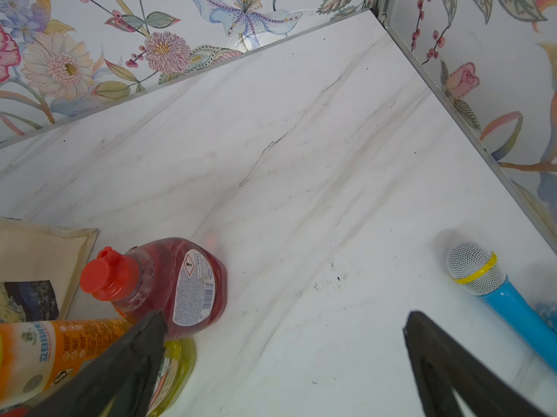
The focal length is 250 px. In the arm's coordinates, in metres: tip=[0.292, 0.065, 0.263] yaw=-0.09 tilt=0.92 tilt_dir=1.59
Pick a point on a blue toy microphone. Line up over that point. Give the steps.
Blue toy microphone: pixel (521, 319)
Where the gripper would land: (312, 318)
Error right in the image ≈ 0.223 m
Error up in the image ≈ 0.001 m
Image right, in the arm's axes = (cos(yaw), sin(yaw)) = (cos(-0.09), sin(-0.09)) = (0.996, -0.090)
Image up, in the arm's axes = (-sin(yaw), cos(yaw)) = (0.090, 0.996)
Move = error right × image right + error up × image up = 0.223 × (0.996, -0.090) + 0.001 × (0.090, 0.996) = (0.222, -0.019) m
New position = tip + move = (0.292, 0.065) + (0.222, -0.019) = (0.514, 0.046) m
Distance to move = √(0.222² + (-0.019)²) = 0.223 m
Already lined up (within 0.02 m)? 0.223 ≥ 0.02, so no
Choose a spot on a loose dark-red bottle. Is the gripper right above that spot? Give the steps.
Loose dark-red bottle: pixel (174, 280)
Where the gripper would land: (312, 318)
Error right in the image ≈ -0.115 m
Error up in the image ≈ 0.029 m
Image right, in the arm's axes = (cos(yaw), sin(yaw)) = (cos(-0.09), sin(-0.09)) = (0.996, -0.090)
Image up, in the arm's axes = (-sin(yaw), cos(yaw)) = (0.090, 0.996)
Move = error right × image right + error up × image up = -0.115 × (0.996, -0.090) + 0.029 × (0.090, 0.996) = (-0.112, 0.039) m
New position = tip + move = (0.292, 0.065) + (-0.112, 0.039) = (0.180, 0.104) m
Distance to move = √((-0.112)² + 0.039²) = 0.119 m
Lined up (within 0.02 m)? 0.119 ≥ 0.02, so no
